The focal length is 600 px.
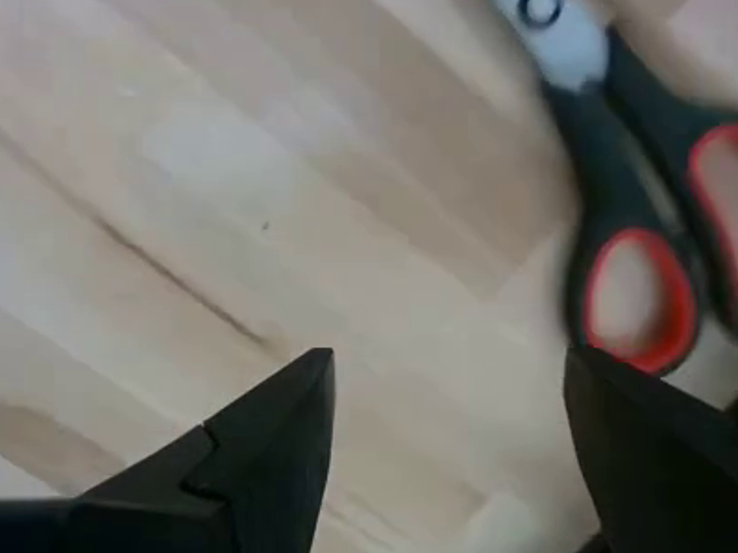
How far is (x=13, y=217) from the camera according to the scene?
0.589ft

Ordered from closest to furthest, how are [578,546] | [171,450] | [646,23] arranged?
[171,450] → [646,23] → [578,546]

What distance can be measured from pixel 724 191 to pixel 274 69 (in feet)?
0.427

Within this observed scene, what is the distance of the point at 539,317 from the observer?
7.05 inches

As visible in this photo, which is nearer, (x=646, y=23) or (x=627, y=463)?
(x=627, y=463)

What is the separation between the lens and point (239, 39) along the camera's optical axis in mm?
162

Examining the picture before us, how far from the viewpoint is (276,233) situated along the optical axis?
17.7 cm

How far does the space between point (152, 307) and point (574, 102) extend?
0.135m

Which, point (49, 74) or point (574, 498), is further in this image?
point (574, 498)

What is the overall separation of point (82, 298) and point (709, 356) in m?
0.191

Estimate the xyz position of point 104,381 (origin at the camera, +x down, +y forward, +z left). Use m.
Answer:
(0.033, 0.193, 0.082)

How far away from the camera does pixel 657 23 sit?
155 mm

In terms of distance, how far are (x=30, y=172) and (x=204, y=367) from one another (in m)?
0.074

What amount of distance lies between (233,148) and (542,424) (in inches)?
4.95

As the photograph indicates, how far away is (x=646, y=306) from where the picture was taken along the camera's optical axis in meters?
0.176

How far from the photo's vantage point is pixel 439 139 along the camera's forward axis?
0.167 meters

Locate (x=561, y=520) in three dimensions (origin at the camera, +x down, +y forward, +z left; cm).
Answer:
(8.2, 19.8, -6.5)

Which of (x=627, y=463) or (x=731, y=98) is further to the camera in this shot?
(x=731, y=98)

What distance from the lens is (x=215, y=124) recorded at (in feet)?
0.554

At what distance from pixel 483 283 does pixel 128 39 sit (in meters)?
0.118

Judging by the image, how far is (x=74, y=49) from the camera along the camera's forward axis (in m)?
0.166

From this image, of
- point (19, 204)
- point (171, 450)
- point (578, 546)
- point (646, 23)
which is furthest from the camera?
point (578, 546)

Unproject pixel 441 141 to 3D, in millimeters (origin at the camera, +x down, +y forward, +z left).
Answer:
(-37, 167, -20)
